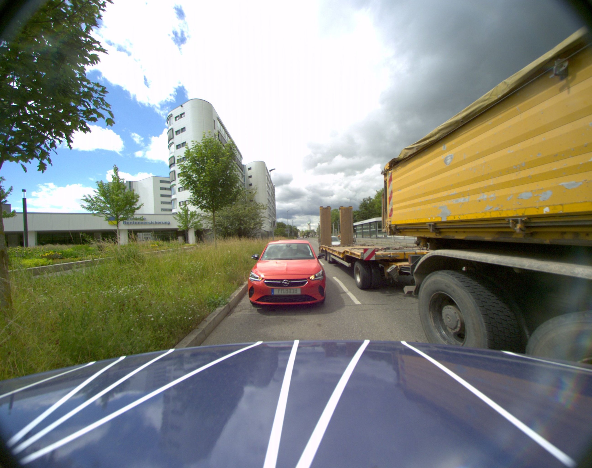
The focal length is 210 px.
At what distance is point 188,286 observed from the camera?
546cm

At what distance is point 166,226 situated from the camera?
1410 inches

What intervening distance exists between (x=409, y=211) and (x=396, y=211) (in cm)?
35

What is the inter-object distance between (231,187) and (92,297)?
7.99m

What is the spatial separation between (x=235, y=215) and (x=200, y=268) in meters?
12.9

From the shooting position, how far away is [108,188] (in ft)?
50.3

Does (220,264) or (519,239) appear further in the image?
(220,264)

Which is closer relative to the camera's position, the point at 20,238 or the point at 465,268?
the point at 465,268

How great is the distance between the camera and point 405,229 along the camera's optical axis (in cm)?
291

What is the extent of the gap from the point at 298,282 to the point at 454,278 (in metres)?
2.50

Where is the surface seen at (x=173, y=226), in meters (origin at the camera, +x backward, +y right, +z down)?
(-36.33, -21.63, -1.67)

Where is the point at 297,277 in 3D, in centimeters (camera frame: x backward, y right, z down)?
(-415, 1, 83)

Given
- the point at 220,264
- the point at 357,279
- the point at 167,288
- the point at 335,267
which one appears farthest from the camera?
the point at 335,267

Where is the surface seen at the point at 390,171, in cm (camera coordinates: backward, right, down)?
(-323, 145, -100)

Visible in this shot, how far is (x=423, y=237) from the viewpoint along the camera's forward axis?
2579mm

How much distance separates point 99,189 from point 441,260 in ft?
68.5

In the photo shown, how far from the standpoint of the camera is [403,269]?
202 inches

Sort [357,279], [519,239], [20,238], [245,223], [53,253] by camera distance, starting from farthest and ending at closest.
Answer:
[20,238] → [245,223] → [53,253] → [357,279] → [519,239]

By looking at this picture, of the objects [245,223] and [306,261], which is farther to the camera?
[245,223]

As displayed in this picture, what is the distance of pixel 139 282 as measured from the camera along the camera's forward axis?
17.4 feet

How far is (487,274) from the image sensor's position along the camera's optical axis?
188cm

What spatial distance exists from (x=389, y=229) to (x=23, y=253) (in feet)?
60.8

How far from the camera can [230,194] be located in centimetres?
1189
